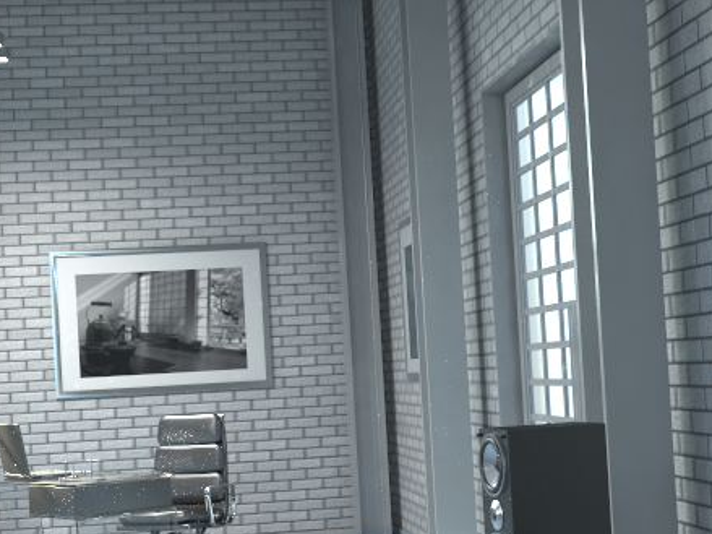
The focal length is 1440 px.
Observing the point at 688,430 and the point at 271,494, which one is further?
the point at 271,494

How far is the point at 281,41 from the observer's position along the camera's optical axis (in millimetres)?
10231

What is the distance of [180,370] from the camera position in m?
9.94

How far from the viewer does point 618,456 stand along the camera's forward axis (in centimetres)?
425

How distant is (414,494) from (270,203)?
232 cm

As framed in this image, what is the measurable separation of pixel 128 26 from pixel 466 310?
3867 millimetres

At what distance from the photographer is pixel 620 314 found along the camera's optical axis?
14.1 feet

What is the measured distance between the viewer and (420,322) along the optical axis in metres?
7.26

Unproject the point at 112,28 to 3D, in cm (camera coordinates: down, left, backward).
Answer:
(-165, 169, -1008)

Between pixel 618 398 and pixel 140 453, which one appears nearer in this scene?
pixel 618 398

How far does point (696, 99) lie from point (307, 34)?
6251mm

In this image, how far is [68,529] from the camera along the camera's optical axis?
977 centimetres

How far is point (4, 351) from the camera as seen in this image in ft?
32.2

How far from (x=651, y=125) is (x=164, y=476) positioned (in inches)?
144

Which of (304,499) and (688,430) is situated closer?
(688,430)

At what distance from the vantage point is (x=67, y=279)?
9880mm

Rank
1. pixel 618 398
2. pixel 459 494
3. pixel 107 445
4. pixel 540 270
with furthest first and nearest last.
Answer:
pixel 107 445 > pixel 459 494 > pixel 540 270 > pixel 618 398

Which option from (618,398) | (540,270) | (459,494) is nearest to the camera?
(618,398)

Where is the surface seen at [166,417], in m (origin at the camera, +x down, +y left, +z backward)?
(0.90, 1.13, -8.50)

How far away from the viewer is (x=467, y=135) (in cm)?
730

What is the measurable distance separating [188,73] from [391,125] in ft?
5.19

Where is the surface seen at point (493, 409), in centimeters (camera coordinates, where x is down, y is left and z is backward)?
(70, -67, -698)

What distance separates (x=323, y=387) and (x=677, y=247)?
5.82 metres
